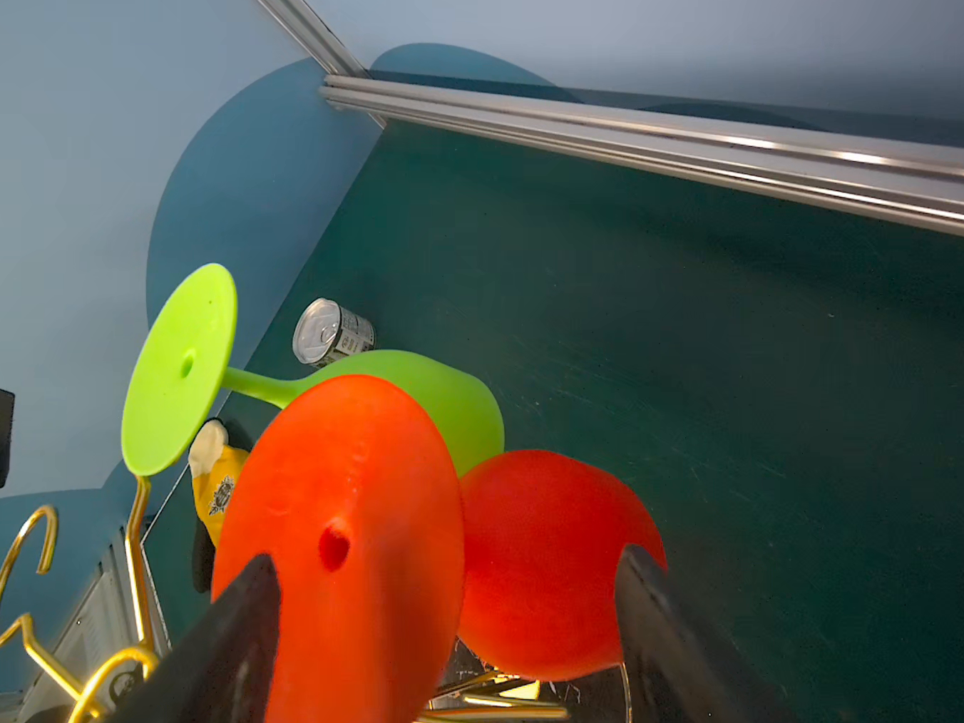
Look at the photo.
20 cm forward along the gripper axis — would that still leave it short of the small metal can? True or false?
True.
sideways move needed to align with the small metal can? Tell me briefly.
Roughly 10.6 cm to the left for the small metal can.
